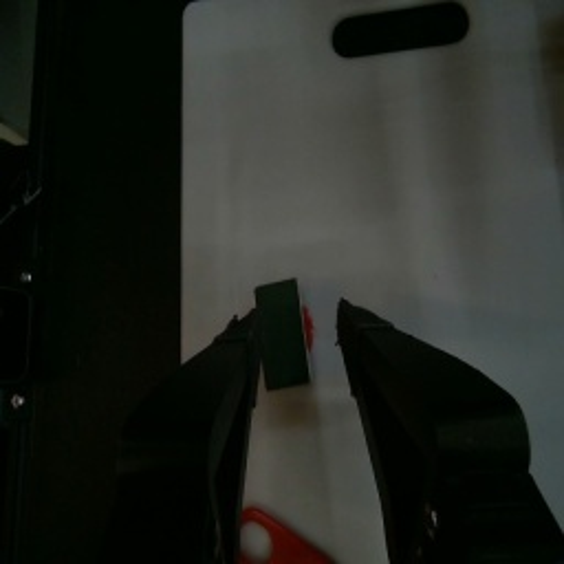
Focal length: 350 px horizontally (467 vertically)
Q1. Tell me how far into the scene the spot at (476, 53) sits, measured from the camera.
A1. about 19.9 centimeters

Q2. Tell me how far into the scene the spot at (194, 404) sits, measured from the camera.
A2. about 8.0 centimeters

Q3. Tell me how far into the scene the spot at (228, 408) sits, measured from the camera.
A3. about 9.3 centimeters

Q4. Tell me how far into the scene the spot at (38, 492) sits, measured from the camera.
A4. about 19.7 centimeters

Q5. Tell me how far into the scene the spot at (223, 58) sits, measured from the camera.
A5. about 21.7 centimeters

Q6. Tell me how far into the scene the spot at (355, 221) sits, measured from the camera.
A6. about 19.5 centimeters

